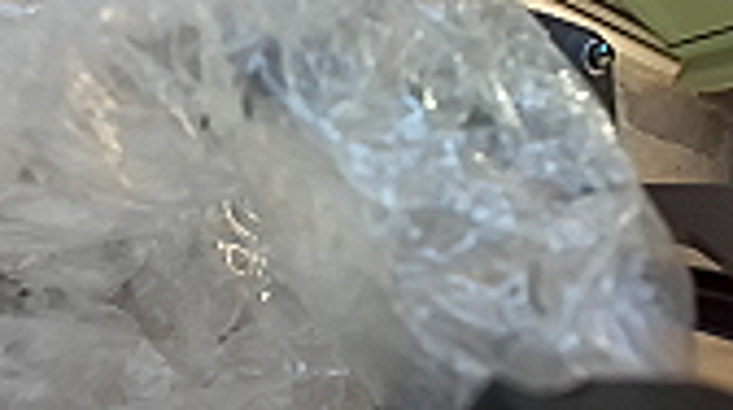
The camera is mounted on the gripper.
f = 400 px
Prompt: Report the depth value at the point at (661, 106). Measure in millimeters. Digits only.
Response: 1092

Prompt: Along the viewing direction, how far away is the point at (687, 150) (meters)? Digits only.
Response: 1.147

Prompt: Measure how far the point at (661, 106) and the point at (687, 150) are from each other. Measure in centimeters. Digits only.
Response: 17.3

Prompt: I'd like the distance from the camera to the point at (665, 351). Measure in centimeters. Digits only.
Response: 9.7

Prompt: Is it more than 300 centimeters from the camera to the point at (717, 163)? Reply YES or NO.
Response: NO

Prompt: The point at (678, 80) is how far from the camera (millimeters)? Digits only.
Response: 1107

